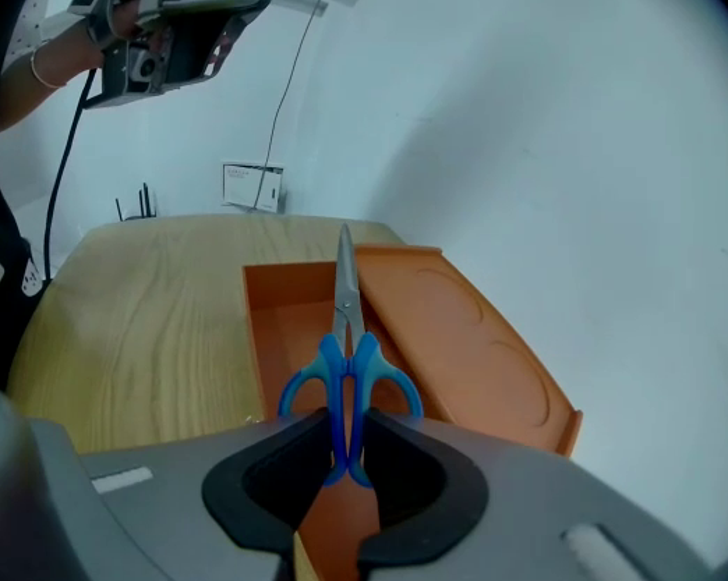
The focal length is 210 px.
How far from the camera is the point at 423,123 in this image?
0.374m

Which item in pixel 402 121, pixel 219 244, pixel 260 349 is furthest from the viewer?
pixel 402 121

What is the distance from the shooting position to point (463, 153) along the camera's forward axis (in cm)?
31.9

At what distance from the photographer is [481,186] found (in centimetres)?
30.1

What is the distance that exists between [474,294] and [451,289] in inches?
1.24

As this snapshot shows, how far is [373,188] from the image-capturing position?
0.527 meters

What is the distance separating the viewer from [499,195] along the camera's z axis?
0.916 feet

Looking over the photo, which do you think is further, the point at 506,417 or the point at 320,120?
the point at 320,120

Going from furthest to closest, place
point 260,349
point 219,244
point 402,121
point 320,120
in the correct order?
point 320,120, point 402,121, point 219,244, point 260,349

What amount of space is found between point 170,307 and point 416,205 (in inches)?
17.21

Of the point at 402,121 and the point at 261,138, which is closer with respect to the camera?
the point at 402,121

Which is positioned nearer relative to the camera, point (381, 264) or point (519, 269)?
point (381, 264)

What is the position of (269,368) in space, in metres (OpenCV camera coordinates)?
(-0.077, 0.064, 0.155)

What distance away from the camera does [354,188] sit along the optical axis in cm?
59.4

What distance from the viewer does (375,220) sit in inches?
20.72

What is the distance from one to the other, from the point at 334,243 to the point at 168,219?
28.5cm

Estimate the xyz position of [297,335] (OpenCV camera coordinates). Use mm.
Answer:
(-62, 41, 187)

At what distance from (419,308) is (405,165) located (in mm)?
388

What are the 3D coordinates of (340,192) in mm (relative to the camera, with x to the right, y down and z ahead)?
(-72, -319, 655)

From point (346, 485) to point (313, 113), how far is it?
113.2 cm

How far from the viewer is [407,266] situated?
21.9 centimetres

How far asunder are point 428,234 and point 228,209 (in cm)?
98.8

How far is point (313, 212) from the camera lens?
0.849 metres
